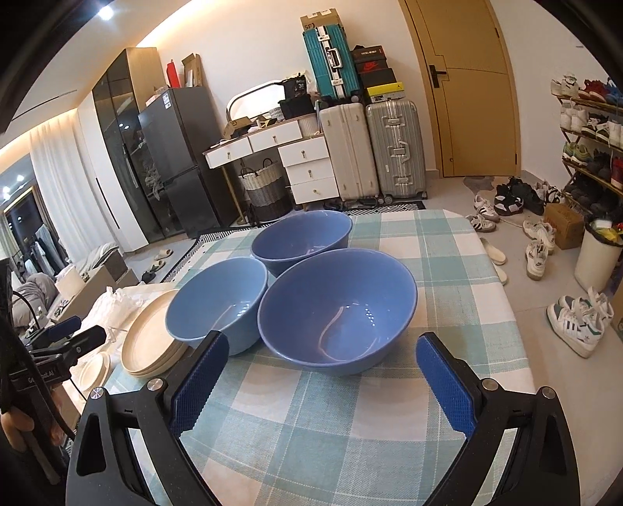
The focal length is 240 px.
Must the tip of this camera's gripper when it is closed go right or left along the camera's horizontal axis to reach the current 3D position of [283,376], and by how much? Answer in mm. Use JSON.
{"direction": "left", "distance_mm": 53}

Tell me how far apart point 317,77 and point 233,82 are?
104.7cm

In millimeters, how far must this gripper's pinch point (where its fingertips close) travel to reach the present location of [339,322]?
210

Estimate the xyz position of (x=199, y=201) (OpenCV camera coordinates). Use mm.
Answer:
(-1204, -658, 2064)

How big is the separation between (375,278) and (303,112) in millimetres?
1740

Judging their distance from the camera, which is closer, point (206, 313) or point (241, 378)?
point (241, 378)

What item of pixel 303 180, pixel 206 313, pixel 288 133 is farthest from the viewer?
pixel 303 180

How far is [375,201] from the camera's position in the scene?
5.904 ft

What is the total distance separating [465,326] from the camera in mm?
284

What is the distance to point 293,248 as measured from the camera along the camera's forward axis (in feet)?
1.59

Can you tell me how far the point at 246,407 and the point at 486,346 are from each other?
329mm

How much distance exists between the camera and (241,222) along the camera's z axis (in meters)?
2.25

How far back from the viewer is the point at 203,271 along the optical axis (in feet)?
1.31

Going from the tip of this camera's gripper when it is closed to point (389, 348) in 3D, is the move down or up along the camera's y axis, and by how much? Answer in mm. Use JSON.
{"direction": "down", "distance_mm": 40}

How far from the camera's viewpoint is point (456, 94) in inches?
59.61

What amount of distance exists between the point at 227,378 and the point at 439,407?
11.48 inches

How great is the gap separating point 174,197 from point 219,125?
3.000ft

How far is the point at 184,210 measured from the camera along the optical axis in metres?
2.17

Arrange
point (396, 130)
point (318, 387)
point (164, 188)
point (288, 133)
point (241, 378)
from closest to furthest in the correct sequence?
point (318, 387), point (241, 378), point (396, 130), point (288, 133), point (164, 188)

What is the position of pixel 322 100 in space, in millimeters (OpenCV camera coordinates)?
(10, -1265, 1479)

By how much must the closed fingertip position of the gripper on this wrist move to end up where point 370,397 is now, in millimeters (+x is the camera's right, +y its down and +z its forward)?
(56, 114, 117)

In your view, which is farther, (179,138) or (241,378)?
(179,138)

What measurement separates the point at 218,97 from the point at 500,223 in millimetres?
2776

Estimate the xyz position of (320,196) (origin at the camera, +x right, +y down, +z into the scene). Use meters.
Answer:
(-0.011, -0.594, 1.926)

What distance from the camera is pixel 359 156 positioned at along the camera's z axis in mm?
1631

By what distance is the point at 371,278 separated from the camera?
12.91 inches

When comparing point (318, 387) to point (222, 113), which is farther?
point (222, 113)
